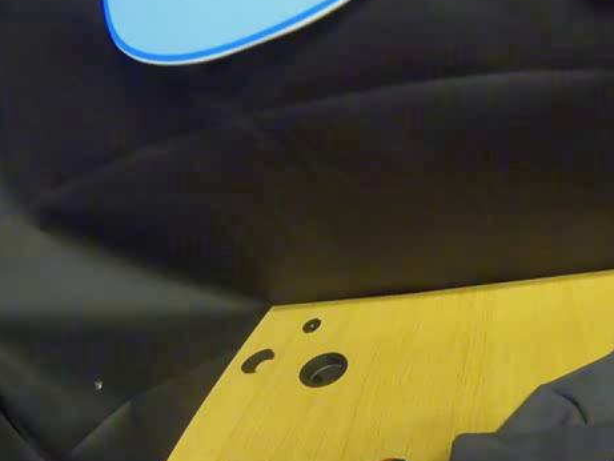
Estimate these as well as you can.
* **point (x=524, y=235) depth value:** 365 millimetres.
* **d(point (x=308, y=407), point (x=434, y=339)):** 147 millimetres.
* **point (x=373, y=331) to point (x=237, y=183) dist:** 226 millimetres.
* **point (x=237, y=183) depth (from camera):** 417 millimetres.
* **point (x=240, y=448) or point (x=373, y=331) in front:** Point (x=240, y=448).
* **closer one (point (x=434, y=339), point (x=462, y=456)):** Point (x=462, y=456).
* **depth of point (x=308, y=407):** 373 millimetres.
